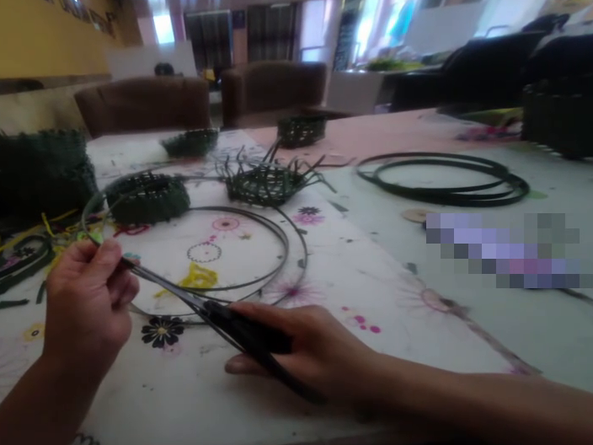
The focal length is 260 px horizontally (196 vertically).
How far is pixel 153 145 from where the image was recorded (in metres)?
0.89

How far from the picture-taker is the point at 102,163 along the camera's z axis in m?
0.74

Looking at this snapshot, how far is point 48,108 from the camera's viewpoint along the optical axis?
1013mm

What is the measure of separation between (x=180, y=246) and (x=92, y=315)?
0.27 meters

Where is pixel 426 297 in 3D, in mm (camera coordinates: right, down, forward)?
(145, 119, 383)

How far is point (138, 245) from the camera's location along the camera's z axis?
0.41 metres

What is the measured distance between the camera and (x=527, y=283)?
0.47 meters

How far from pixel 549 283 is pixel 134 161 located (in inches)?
37.98

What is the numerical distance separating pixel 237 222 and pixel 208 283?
18.3 cm

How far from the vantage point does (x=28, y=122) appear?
0.86 m

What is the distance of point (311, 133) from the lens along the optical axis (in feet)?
2.94

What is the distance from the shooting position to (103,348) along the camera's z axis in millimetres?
160

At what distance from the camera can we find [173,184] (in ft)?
1.53

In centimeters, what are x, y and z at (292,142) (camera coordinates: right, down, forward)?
(-2.0, -34.7, 89.9)

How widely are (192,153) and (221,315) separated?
76.8 cm

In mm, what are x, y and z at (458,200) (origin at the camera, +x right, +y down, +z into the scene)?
(286, -54, 620)

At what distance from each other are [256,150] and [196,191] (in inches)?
14.53

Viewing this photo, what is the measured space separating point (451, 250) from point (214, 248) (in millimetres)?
383
